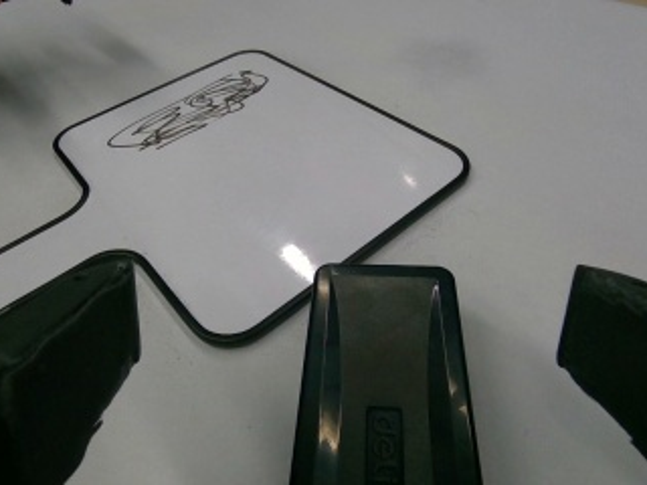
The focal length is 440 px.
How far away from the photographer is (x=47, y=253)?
203 mm

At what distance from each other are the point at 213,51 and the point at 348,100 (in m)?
0.136

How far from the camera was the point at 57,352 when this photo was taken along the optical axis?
2.36 inches

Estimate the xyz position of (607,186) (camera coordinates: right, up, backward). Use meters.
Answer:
(0.136, 0.027, -0.216)

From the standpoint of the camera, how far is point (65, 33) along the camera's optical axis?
1.275 ft

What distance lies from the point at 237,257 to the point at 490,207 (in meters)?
0.120

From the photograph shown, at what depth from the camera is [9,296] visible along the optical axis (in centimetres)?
18.7

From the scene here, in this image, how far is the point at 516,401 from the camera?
15.0cm

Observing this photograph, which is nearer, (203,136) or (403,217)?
(403,217)

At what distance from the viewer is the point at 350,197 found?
216 mm

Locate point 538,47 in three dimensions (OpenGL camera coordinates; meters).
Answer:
(0.149, 0.135, -0.309)

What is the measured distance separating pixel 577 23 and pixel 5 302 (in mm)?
404

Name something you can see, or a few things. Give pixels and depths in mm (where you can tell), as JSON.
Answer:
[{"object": "black eraser", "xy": [385, 372]}, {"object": "whiteboard paddle", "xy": [280, 190], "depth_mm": 222}]

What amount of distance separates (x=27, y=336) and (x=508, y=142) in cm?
24.1

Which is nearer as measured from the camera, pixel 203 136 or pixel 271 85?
pixel 203 136

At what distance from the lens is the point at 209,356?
0.548 feet

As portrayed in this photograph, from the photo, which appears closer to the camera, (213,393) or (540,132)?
(213,393)

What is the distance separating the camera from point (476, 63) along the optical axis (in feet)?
0.981
